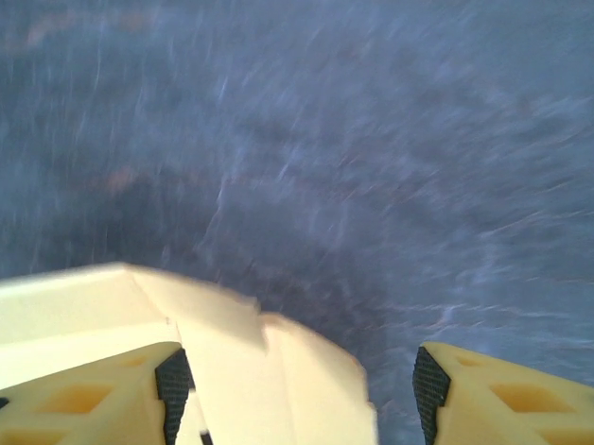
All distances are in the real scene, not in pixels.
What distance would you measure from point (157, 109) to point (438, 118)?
6.39 inches

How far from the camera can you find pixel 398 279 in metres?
0.196

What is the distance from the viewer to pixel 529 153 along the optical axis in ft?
0.651

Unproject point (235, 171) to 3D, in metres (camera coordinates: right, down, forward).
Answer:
(-0.035, -0.029, 0.210)

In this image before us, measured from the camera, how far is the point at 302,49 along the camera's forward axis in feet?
0.708

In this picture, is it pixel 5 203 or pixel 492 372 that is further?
pixel 5 203

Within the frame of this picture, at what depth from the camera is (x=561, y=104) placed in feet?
0.657

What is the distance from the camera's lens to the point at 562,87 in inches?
7.93

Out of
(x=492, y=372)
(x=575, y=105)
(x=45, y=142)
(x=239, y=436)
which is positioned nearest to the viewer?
(x=492, y=372)

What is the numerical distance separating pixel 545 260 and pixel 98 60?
11.05 inches

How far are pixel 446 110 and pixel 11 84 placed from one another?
0.862 ft

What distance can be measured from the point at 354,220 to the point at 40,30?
22.9 cm

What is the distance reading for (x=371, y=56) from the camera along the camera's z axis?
0.212 m

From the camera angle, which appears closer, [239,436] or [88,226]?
[239,436]

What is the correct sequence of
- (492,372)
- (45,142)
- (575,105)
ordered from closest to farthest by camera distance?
(492,372) < (575,105) < (45,142)

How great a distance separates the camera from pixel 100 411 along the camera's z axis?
0.196 ft

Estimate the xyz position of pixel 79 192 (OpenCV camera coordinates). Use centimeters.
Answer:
(-12.7, -1.8, 21.6)

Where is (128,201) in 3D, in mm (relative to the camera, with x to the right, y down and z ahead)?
(-97, -12, 213)

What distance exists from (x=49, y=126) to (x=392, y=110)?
0.670 ft

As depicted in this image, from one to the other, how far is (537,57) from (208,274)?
22.1 centimetres

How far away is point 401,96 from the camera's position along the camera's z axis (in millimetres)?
208

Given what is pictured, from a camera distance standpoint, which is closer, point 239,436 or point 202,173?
point 239,436

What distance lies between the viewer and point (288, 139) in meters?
0.210
